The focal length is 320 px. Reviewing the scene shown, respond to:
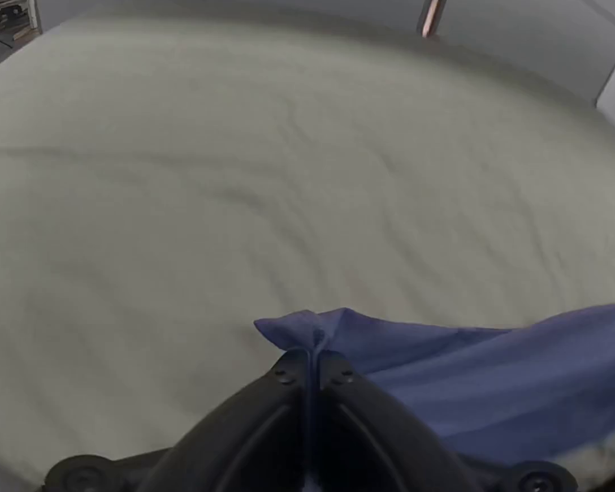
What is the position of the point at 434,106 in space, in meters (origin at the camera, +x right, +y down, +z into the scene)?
(0.230, -0.248, 0.511)

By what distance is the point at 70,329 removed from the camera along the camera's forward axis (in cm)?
22.1

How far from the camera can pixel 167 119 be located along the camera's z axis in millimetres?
385

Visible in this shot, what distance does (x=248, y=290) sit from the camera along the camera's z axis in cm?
27.2

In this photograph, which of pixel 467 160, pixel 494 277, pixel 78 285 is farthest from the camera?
pixel 467 160

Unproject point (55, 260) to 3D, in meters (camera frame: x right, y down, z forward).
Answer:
(-0.244, 0.020, 0.251)

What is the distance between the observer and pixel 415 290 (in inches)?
11.55

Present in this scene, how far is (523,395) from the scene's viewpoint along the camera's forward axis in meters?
0.20

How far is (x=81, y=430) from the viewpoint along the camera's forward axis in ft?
0.59

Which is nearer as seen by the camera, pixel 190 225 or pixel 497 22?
pixel 190 225

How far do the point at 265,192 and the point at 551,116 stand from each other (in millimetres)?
813

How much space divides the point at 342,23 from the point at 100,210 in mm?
829

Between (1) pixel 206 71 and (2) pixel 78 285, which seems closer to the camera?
(2) pixel 78 285

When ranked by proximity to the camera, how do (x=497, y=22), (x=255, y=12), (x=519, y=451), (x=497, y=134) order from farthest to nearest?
1. (x=497, y=22)
2. (x=255, y=12)
3. (x=497, y=134)
4. (x=519, y=451)

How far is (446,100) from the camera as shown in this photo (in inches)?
21.28

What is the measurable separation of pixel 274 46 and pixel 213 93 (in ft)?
0.78

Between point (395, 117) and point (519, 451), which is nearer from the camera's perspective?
point (519, 451)

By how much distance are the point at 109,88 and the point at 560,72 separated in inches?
77.17

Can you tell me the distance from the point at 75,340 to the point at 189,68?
46.3cm

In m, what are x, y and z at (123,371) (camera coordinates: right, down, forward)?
(-0.143, 0.101, 0.215)

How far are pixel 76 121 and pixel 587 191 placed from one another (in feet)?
2.91

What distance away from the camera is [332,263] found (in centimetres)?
29.8

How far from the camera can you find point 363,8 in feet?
3.64
